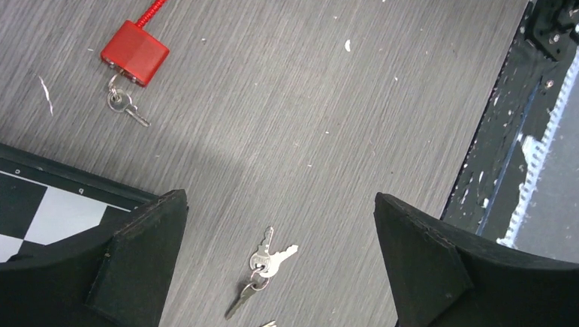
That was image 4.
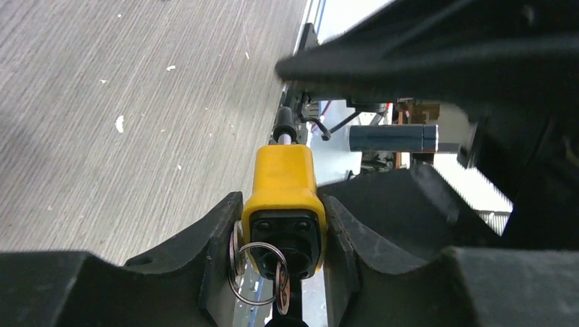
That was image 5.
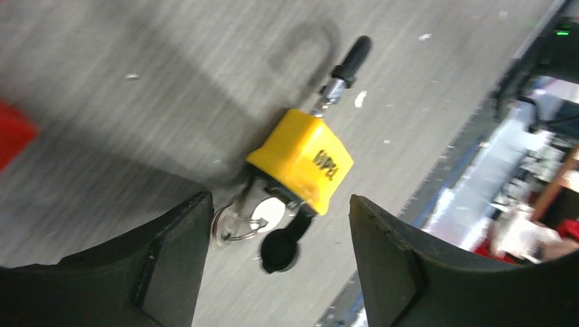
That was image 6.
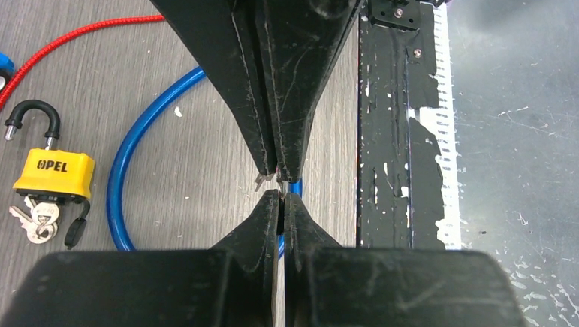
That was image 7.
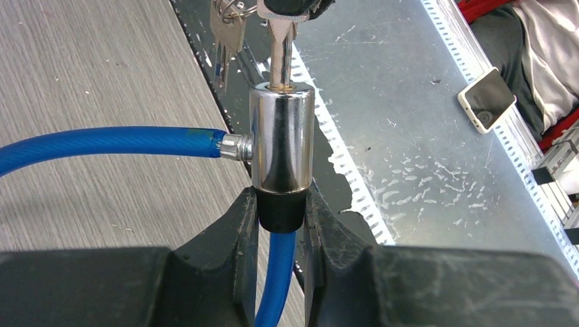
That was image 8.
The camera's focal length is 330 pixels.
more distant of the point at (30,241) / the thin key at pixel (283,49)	point at (30,241)
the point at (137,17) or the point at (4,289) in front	point at (4,289)
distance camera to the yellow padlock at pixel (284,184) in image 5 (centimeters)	11
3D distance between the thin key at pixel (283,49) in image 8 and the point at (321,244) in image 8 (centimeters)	6
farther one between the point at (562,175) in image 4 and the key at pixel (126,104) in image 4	point at (562,175) in image 4
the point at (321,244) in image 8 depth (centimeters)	9
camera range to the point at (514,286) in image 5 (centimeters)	3
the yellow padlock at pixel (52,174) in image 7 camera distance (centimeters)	25
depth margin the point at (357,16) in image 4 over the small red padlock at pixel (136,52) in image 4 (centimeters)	9
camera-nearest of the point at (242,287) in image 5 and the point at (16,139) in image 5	point at (16,139) in image 5
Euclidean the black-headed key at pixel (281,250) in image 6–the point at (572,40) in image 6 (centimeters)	41
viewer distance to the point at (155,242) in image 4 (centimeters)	11
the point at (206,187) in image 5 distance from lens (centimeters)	29
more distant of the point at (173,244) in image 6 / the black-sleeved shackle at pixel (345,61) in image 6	black-sleeved shackle at pixel (345,61) in image 6
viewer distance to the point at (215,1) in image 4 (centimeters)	25
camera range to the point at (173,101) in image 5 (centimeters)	25
